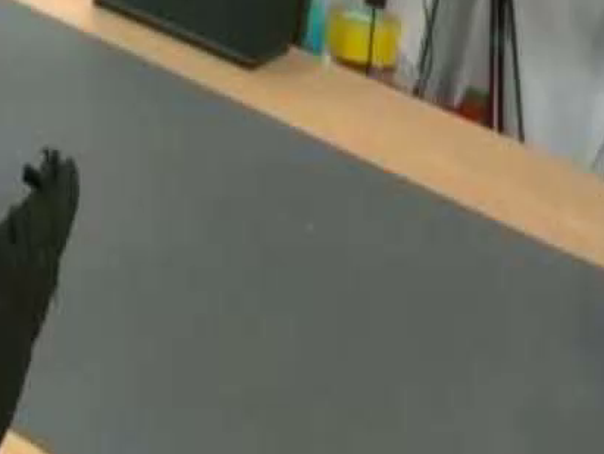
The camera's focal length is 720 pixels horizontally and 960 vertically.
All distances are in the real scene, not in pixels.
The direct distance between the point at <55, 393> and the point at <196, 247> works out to 140 millimetres.
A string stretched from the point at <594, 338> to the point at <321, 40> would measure 787 millimetres.
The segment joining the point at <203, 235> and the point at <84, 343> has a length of 124 millimetres.
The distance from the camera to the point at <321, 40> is 1202 millimetres.
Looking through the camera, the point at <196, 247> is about 453 millimetres away.
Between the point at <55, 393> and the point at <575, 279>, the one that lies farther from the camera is the point at <575, 279>.
